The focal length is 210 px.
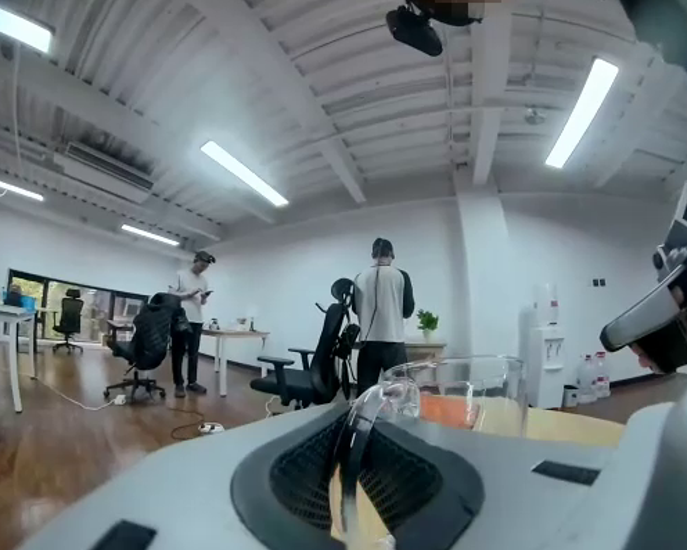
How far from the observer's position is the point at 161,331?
152.9cm

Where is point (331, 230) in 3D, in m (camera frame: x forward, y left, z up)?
(3.216, 0.184, 0.688)

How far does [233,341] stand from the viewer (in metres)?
3.69

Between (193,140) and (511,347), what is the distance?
446.7 cm

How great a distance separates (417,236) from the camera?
2.68 m

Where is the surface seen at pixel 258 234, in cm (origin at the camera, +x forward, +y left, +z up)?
(384.6, 162.2, 77.9)

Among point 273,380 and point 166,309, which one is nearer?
point 273,380

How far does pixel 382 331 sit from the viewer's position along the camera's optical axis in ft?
4.48

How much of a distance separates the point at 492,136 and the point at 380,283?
187.2cm

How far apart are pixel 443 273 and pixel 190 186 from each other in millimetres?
4074

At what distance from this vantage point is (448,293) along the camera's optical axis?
2.40 meters

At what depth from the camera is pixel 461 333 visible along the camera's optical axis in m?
2.24

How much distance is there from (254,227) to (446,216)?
341.3 centimetres

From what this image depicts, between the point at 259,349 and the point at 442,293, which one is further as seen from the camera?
the point at 259,349

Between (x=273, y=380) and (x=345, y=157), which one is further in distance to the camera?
(x=345, y=157)

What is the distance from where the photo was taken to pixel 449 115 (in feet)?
5.71

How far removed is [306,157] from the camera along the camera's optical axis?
8.272ft
